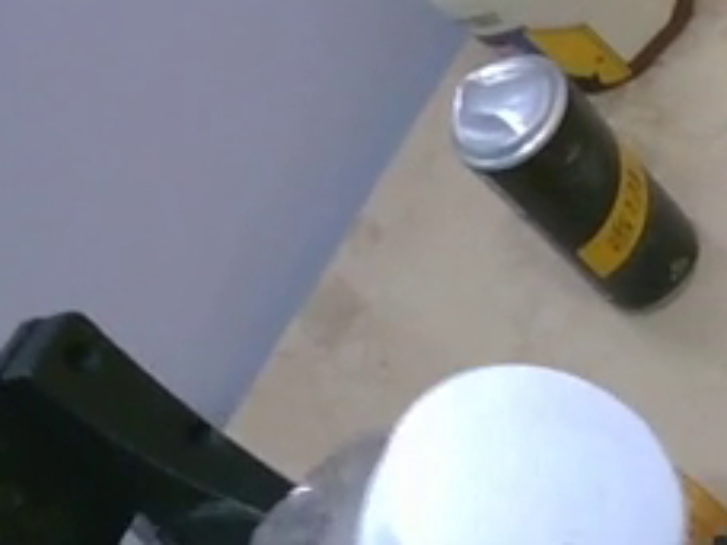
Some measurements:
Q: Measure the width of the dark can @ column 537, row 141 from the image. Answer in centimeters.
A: 5.1 cm
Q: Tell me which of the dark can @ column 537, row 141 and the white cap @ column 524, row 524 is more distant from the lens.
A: the dark can
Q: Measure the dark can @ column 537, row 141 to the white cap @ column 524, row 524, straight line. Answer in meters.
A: 0.375 m
